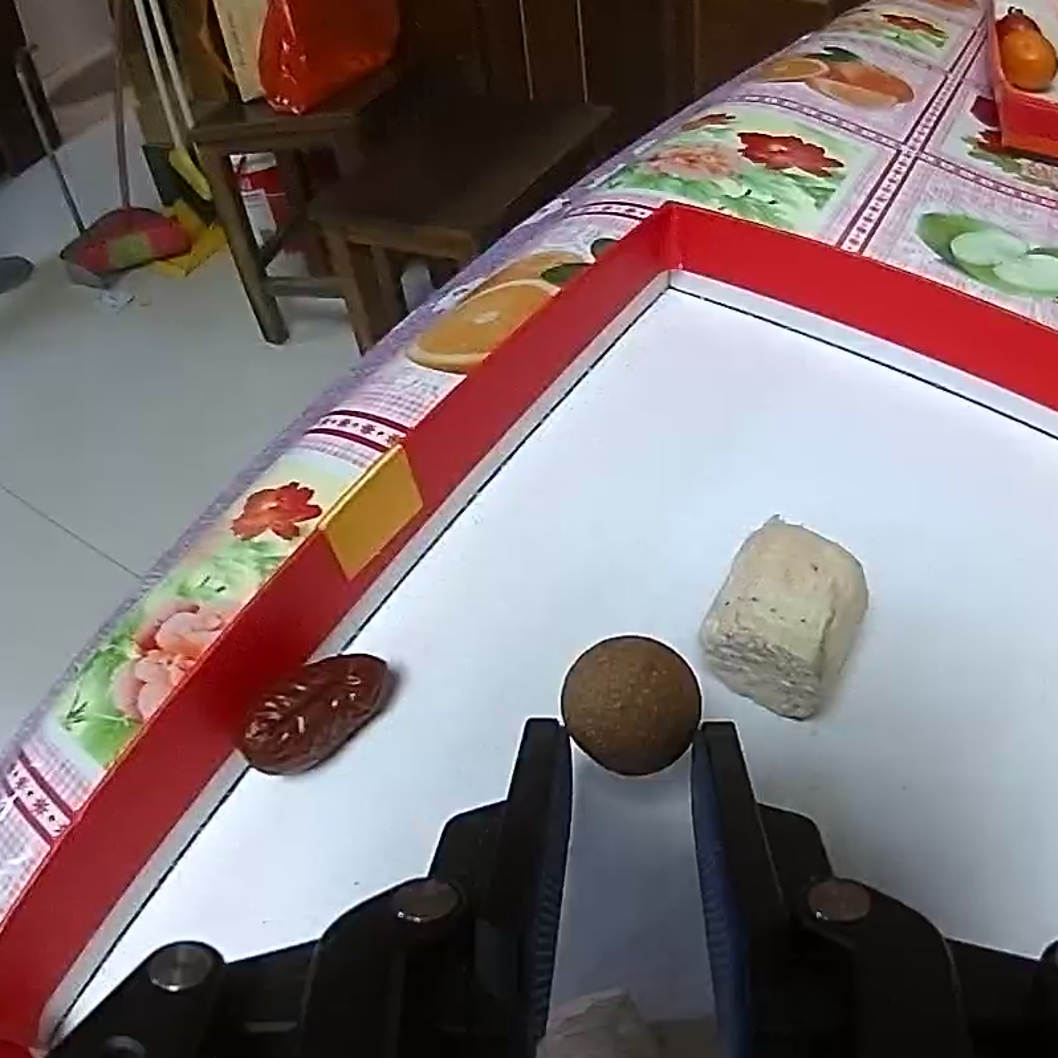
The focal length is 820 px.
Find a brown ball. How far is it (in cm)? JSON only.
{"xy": [634, 704], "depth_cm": 11.8}
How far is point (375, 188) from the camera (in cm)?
99.6
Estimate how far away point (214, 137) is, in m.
1.12
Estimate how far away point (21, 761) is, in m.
0.14
